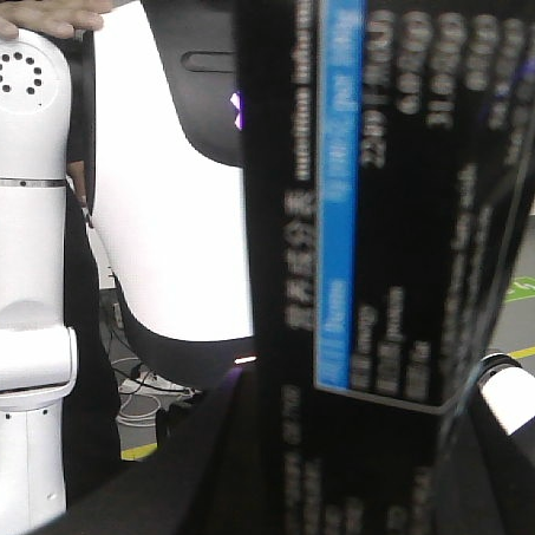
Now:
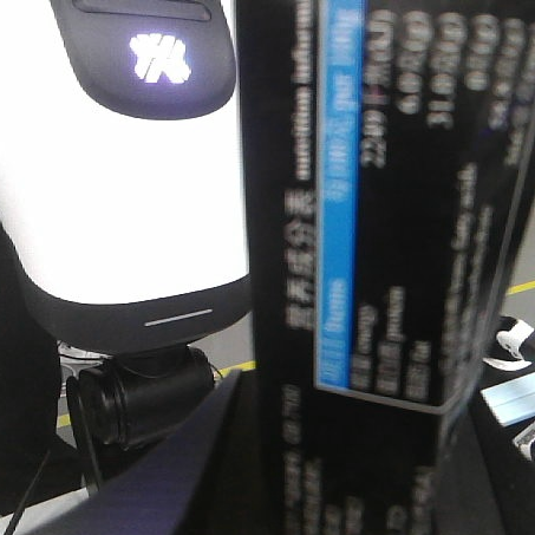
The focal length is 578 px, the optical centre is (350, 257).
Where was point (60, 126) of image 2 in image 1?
[167, 176]
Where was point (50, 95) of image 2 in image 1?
[160, 148]
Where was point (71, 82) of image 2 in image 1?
[179, 136]
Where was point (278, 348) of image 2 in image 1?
on the gripper
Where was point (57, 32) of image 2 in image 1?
[168, 91]
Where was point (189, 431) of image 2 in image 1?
on the gripper
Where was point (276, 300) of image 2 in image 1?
on the gripper
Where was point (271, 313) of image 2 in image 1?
on the gripper
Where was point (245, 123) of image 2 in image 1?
on the gripper
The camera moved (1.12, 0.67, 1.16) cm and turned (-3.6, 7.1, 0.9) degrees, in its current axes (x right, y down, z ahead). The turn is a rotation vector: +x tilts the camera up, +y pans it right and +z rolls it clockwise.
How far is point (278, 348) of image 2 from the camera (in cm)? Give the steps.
Match in image 1: it moves with the camera, so can't triangulate
Estimated depth ~ 6.6 cm
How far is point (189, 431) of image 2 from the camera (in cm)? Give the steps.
Match in image 1: it moves with the camera, so can't triangulate
Estimated depth ~ 8.7 cm
